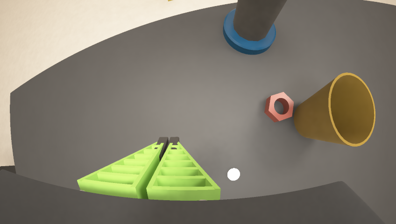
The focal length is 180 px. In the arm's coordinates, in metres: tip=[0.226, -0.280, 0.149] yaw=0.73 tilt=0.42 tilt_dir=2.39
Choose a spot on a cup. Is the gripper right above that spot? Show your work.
Cup: pixel (345, 111)
Spot straight below the gripper: (191, 143)
Error right in the image ~ 0.226 m
Error up in the image ~ 0.034 m
Image right, in the arm's axes = (cos(yaw), sin(yaw)) = (cos(0.73), sin(0.73)) = (0.745, 0.667)
Image up, in the arm's axes = (-sin(yaw), cos(yaw)) = (-0.667, 0.745)
Move = error right * image right + error up * image up = 0.226 * (0.745, 0.667) + 0.034 * (-0.667, 0.745) = (0.146, 0.176) m
Goal = tip + move = (0.226, -0.280) + (0.146, 0.176) = (0.372, -0.104) m
Distance to move = sqrt(0.146**2 + 0.176**2) = 0.229 m
Lined up (within 0.02 m)? 0.229 >= 0.02, so no
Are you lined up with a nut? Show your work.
Nut: pixel (285, 104)
Spot straight below the gripper: (191, 143)
Error right in the image ~ 0.145 m
Error up in the image ~ 0.054 m
Image right, in the arm's axes = (cos(yaw), sin(yaw)) = (cos(0.73), sin(0.73)) = (0.745, 0.667)
Image up, in the arm's axes = (-sin(yaw), cos(yaw)) = (-0.667, 0.745)
Move = error right * image right + error up * image up = 0.145 * (0.745, 0.667) + 0.054 * (-0.667, 0.745) = (0.072, 0.137) m
Goal = tip + move = (0.226, -0.280) + (0.072, 0.137) = (0.298, -0.143) m
Distance to move = sqrt(0.072**2 + 0.137**2) = 0.155 m
Lined up (within 0.02 m)? 0.155 >= 0.02, so no
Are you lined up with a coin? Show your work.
Coin: pixel (233, 174)
Spot straight below the gripper: (191, 143)
Error right in the image ~ 0.062 m
Error up in the image ~ -0.046 m
Image right, in the arm's axes = (cos(yaw), sin(yaw)) = (cos(0.73), sin(0.73)) = (0.745, 0.667)
Image up, in the arm's axes = (-sin(yaw), cos(yaw)) = (-0.667, 0.745)
Move = error right * image right + error up * image up = 0.062 * (0.745, 0.667) + (-0.046) * (-0.667, 0.745) = (0.077, 0.007) m
Goal = tip + move = (0.226, -0.280) + (0.077, 0.007) = (0.303, -0.273) m
Distance to move = sqrt(0.077**2 + 0.007**2) = 0.077 m
Lined up (within 0.02 m)? 0.077 >= 0.02, so no
